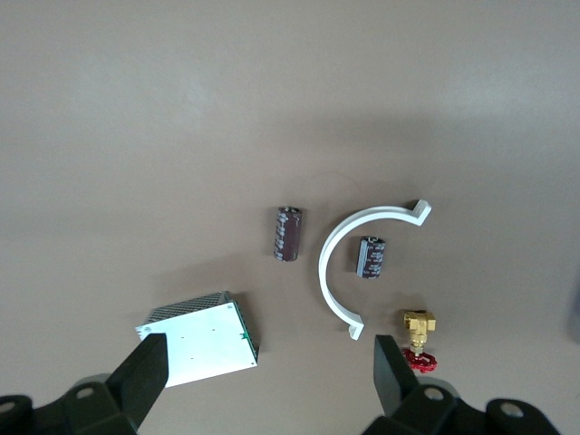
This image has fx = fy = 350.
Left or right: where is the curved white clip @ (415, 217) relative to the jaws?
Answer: Right for the curved white clip @ (415, 217).
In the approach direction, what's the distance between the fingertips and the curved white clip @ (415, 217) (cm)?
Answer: Approx. 25.9 cm.
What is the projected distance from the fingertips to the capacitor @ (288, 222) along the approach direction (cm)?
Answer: Roughly 25.4 cm.
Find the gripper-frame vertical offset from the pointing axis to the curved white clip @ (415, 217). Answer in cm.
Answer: Move the gripper 4.5 cm up.
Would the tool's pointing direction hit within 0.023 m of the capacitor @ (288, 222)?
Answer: no
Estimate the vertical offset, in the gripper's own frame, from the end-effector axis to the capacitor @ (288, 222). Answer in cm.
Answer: Move the gripper 3.9 cm up.
